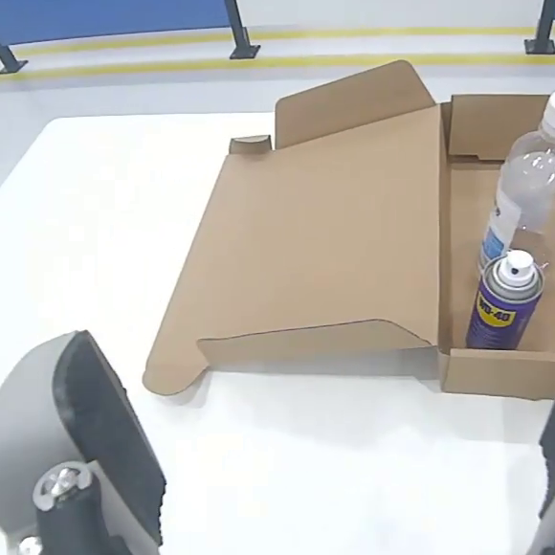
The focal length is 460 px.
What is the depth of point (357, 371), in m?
0.408
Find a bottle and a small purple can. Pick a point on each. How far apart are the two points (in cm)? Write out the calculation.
Bottle: at (546, 179), depth: about 31.4 cm
Small purple can: at (512, 284), depth: about 31.6 cm
Offset in the image plane: about 7.7 cm
Depth offset = 31.6 - 31.4 = 0.2 cm
Total distance = sqrt(offset in the image plane^2 + depth offset^2) = sqrt(7.7^2 + 0.2^2) = 7.7 cm
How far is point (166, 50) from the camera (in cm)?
239.5
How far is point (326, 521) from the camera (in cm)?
34.5
